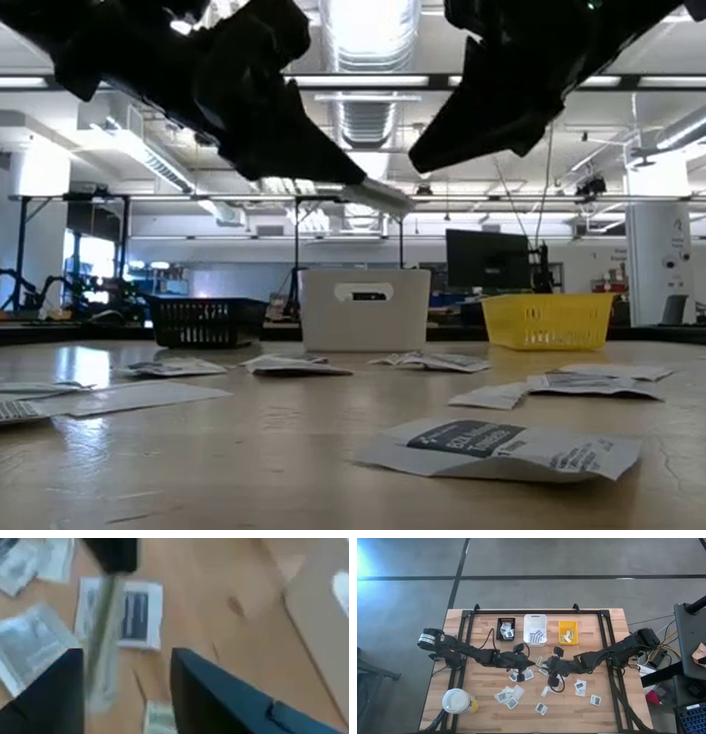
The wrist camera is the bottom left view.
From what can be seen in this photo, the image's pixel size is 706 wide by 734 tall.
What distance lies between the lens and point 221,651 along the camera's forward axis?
0.933 ft

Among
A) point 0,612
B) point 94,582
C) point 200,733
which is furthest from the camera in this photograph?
point 94,582

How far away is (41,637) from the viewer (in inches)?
10.03

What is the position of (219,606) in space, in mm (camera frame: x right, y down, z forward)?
(30, -21, 302)

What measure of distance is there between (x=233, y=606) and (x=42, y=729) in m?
0.250

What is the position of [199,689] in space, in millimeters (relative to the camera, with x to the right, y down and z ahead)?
(4, 10, 88)

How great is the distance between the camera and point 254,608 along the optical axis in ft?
1.011

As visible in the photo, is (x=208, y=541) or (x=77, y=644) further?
(x=208, y=541)

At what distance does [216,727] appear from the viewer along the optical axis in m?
0.082

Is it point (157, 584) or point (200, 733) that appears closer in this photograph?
point (200, 733)

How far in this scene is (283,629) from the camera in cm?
30.5

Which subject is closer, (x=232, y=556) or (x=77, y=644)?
(x=77, y=644)

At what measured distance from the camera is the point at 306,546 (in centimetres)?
35.0

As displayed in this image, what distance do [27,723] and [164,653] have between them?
8.20 inches

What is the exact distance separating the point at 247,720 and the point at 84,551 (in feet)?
0.813

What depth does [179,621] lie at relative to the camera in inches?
11.31

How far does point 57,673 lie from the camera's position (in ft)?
0.284

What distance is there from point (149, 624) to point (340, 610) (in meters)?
0.111

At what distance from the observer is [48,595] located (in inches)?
10.67

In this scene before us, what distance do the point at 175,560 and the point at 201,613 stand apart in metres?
0.047

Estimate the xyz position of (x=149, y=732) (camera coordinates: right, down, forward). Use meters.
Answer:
(-0.015, 0.054, 0.246)

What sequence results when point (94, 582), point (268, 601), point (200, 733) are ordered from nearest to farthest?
point (200, 733)
point (94, 582)
point (268, 601)

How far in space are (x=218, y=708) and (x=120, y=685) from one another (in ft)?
0.593
